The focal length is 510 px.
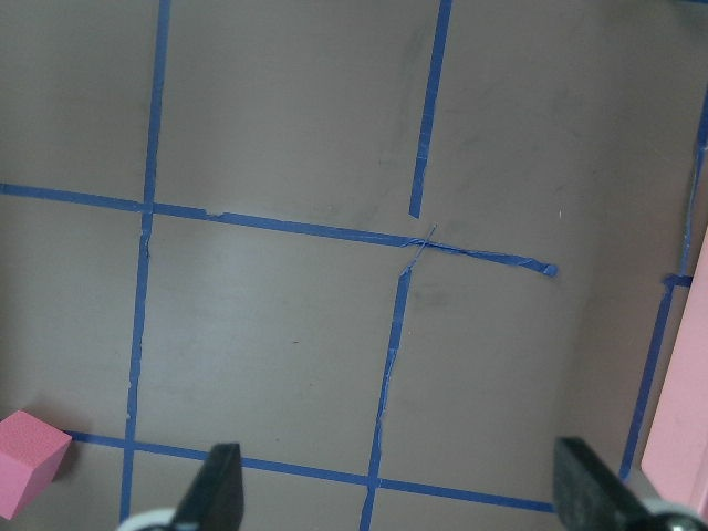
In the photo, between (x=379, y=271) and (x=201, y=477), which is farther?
(x=379, y=271)

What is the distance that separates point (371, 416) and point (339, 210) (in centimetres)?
19.8

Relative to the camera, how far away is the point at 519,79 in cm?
44.2

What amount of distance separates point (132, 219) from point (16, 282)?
13.2 centimetres

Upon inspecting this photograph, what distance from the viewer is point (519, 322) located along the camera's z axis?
47.2cm

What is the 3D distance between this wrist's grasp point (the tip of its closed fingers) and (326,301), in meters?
0.320

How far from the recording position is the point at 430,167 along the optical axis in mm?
456

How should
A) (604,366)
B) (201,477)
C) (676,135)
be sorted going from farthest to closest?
(604,366) → (676,135) → (201,477)

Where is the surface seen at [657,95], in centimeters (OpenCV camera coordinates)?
(25.9, -14.7, 43.8)

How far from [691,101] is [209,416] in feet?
1.706

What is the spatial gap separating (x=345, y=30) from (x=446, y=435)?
0.380 metres

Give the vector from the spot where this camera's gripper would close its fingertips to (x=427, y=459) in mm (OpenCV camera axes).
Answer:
(57, 127, 333)

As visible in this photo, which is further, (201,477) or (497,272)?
(497,272)

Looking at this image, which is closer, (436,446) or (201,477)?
(201,477)

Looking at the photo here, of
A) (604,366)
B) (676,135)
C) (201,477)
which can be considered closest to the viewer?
(201,477)

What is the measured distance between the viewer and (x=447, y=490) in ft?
1.630

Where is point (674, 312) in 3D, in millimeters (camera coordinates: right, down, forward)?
(289, 41, 464)

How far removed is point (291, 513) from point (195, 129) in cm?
37.9

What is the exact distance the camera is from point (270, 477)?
503 mm

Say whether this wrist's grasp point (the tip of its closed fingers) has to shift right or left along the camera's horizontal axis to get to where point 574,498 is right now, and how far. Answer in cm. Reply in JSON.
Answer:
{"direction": "right", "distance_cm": 4.4}

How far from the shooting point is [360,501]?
19.79 inches

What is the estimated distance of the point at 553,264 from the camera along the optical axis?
0.463m

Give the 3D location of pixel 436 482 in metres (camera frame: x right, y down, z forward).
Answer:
(0.078, 0.209, 0.497)

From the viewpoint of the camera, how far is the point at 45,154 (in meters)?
0.469

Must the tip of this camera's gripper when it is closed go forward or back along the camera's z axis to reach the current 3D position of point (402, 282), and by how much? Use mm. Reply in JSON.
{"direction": "forward", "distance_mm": 311}

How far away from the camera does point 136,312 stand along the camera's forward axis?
487mm
